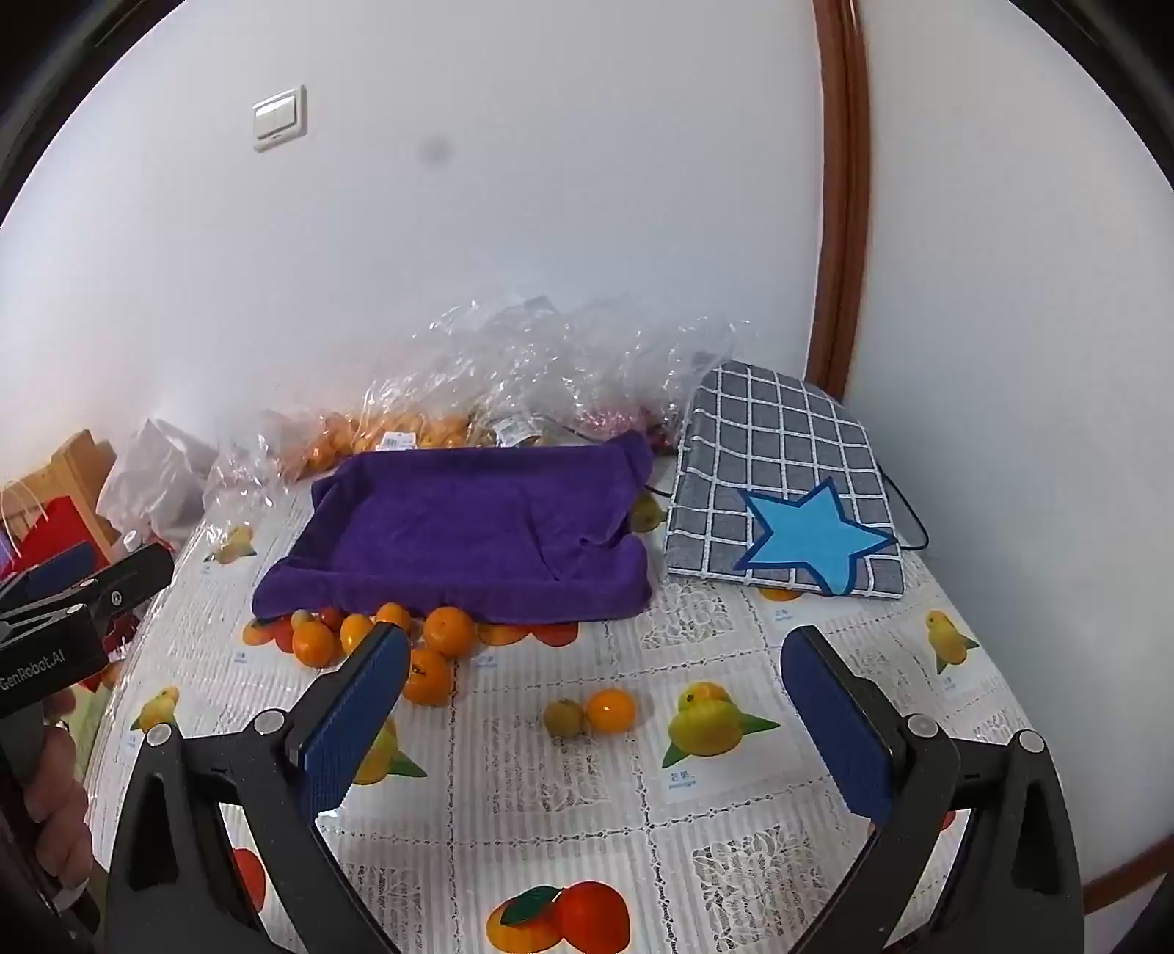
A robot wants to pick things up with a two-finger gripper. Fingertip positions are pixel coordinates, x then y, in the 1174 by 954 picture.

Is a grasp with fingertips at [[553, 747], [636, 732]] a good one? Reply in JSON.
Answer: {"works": false, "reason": "slips"}

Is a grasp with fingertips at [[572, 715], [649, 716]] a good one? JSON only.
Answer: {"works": true}

